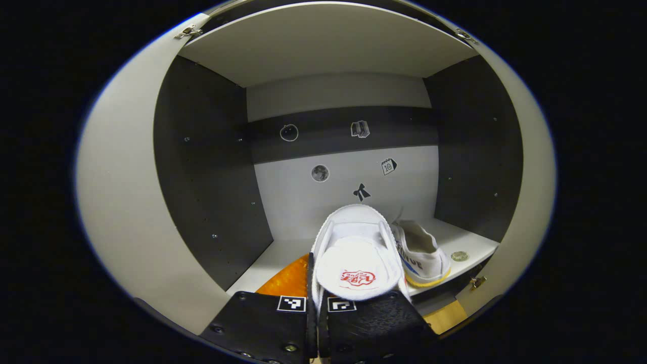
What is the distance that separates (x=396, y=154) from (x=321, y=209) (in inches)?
9.53

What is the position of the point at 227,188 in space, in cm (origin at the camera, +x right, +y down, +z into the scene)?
(-16.7, 0.9, 24.7)

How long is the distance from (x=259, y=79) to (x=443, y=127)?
1.554ft

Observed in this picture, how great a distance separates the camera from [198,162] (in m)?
0.176

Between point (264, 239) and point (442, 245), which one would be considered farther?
point (264, 239)

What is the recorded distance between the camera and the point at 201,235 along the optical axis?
15.8cm

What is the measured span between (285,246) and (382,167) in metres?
0.334

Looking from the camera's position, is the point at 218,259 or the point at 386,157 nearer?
the point at 218,259

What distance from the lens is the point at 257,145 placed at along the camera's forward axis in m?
0.352

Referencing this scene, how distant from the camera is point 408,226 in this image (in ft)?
0.756

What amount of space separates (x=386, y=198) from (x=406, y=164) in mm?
114

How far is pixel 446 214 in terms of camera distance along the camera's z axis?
13.49 inches

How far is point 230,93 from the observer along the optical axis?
0.246 m

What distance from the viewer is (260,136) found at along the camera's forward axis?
0.346m

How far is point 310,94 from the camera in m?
0.321

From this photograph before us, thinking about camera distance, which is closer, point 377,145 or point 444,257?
point 444,257

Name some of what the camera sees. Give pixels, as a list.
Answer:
- white shoe [355,253]
- small round disc [459,256]

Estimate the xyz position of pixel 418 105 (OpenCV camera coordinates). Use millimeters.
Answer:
(252, -232, 323)
